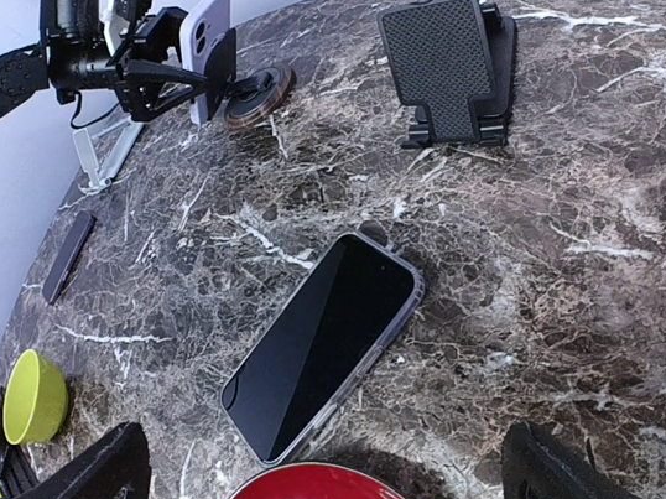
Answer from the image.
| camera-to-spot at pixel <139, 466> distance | 3 inches |
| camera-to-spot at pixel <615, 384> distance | 6 inches |
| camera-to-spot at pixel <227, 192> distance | 15 inches |
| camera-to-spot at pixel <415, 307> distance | 9 inches |
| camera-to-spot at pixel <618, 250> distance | 7 inches |
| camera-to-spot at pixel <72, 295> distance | 19 inches |
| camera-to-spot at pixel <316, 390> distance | 9 inches |
